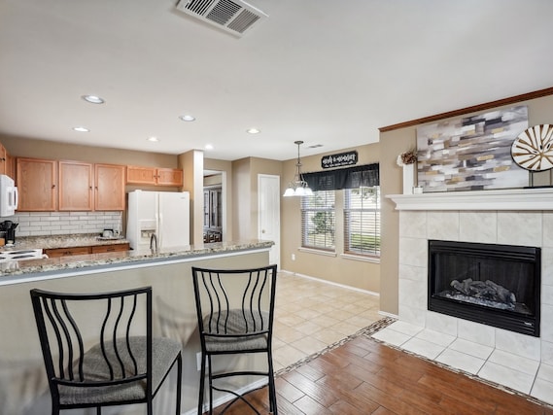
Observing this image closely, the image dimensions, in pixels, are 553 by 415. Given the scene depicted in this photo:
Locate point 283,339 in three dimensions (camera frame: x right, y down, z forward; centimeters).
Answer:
(7, 143, 312)

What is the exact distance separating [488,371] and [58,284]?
3.26 m

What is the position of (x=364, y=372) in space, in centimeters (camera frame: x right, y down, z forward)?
(77, 143, 250)

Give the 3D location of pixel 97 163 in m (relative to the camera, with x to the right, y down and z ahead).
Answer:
(-2.83, -0.69, 4.59)

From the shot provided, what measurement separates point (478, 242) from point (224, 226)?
4.49 m

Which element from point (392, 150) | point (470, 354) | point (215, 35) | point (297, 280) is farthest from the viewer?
point (297, 280)

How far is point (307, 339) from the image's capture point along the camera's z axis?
312cm

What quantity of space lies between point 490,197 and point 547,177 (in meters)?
0.45

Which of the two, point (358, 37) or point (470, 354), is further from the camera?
point (470, 354)

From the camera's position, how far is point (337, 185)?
5131mm

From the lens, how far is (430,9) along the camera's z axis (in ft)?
5.06

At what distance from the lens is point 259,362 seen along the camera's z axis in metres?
2.32

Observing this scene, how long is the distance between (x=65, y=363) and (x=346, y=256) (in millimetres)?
4219

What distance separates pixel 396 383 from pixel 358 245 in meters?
2.78

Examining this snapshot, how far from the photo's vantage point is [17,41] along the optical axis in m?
1.80

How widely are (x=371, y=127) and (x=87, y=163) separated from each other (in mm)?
4235

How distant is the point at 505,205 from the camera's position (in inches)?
107

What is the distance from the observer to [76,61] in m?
2.06

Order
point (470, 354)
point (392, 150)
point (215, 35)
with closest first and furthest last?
point (215, 35), point (470, 354), point (392, 150)

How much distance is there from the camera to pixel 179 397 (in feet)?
5.00

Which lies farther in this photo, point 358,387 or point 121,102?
point 121,102

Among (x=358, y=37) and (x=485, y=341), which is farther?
(x=485, y=341)

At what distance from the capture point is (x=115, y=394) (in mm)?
1227
